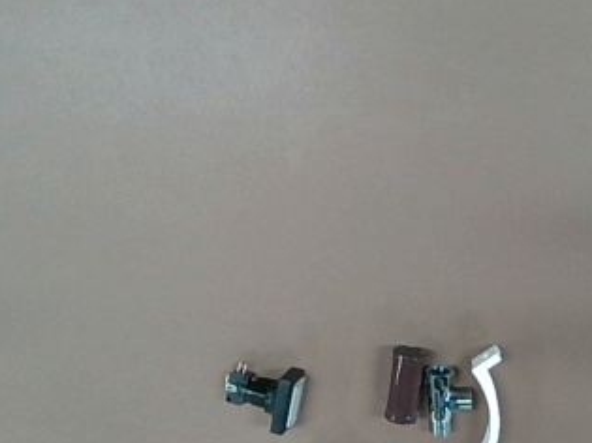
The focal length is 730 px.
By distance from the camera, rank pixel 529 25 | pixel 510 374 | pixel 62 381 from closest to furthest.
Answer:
pixel 529 25 < pixel 510 374 < pixel 62 381

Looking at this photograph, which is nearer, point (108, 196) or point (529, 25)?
point (529, 25)

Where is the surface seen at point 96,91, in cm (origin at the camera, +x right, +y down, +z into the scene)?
(-15.8, -10.4, 62.2)

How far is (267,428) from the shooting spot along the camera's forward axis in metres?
0.64

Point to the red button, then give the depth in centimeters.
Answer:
(406,383), 59.2 centimeters

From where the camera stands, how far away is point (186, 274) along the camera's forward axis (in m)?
0.63

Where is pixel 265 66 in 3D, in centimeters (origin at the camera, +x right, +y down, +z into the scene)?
(-2.2, -12.2, 59.7)

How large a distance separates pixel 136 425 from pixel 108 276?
136mm

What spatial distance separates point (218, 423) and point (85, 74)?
314mm

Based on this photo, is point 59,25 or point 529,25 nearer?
point 529,25

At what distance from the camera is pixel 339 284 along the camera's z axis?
61.3 cm

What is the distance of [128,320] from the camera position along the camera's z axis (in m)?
0.65

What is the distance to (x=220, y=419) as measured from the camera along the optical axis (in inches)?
25.48

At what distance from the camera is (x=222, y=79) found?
604mm

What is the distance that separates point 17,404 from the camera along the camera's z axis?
2.215 ft

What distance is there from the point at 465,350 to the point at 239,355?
194 mm

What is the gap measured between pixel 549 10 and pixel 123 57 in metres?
0.34

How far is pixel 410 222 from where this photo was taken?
0.59 meters
